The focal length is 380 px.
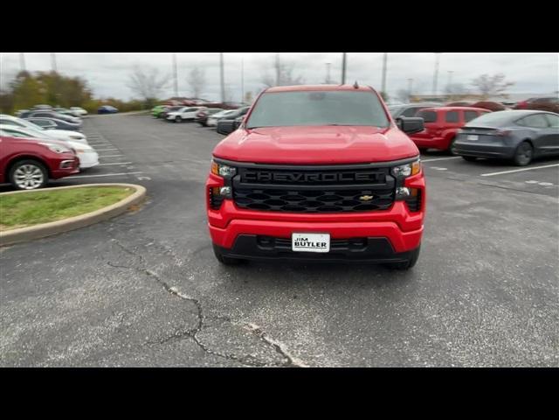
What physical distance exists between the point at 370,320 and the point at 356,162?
4.08 ft

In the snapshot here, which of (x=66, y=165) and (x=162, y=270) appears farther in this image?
(x=66, y=165)

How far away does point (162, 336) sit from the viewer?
2770mm

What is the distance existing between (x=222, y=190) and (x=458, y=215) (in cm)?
402

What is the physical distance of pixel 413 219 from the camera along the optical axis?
3105 mm

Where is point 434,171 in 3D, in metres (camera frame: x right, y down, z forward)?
(3.96, -0.99, 9.62)

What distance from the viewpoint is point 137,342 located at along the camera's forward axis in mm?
2701

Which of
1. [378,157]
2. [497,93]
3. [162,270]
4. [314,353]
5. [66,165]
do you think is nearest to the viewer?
[314,353]

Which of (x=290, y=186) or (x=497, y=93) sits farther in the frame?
(x=497, y=93)

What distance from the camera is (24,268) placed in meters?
4.03

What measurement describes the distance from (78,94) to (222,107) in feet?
100

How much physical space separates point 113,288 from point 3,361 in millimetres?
1089

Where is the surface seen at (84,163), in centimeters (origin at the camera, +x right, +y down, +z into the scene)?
(-514, -123, 991)

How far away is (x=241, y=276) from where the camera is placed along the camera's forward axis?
145 inches

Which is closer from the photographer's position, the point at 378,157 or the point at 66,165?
the point at 378,157

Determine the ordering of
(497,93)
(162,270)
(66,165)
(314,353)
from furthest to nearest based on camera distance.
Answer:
(497,93), (66,165), (162,270), (314,353)

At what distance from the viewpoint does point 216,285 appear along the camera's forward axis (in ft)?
11.5

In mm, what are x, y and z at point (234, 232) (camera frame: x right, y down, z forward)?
(-382, 189, 3193)

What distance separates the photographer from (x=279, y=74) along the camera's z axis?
50.8 metres

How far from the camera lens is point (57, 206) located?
585 centimetres

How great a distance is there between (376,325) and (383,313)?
189mm

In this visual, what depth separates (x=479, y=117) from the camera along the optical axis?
35.1ft

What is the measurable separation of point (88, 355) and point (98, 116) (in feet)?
197
